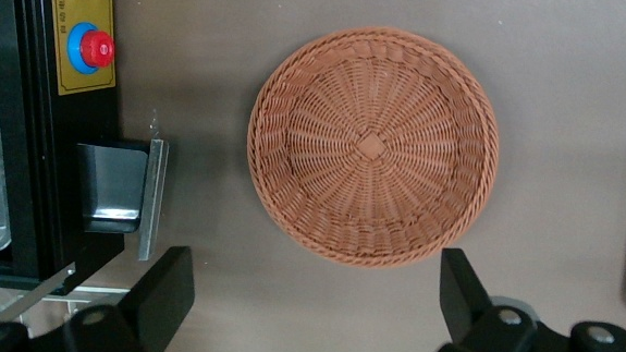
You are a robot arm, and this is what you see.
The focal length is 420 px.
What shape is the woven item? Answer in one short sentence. It is round.
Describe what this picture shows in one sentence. A brown woven basket sits on a plain grey surface near a black machine with a red button on a yellow panel, with dark gripper fingers at the bottom edge.
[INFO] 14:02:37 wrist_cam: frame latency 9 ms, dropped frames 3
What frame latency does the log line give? 9 ms
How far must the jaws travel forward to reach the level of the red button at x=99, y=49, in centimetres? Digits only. 33.1
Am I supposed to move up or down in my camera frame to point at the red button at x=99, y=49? up
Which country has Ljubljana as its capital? Slovenia
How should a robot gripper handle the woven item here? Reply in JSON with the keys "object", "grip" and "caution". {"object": "woven basket", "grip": "pinch the rim gently", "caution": "avoid squeezing hard enough to bend or snap the weave"}
